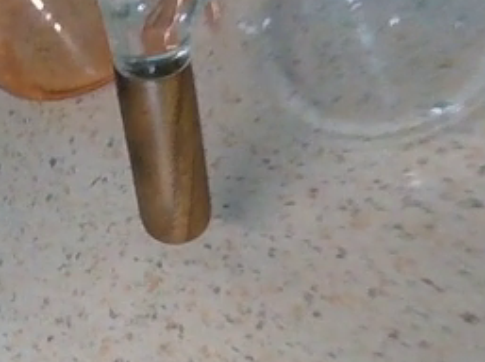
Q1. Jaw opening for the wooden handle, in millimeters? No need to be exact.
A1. I'd put it at 20 millimetres.

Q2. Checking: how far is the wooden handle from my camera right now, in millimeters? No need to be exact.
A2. It's 190 millimetres away.

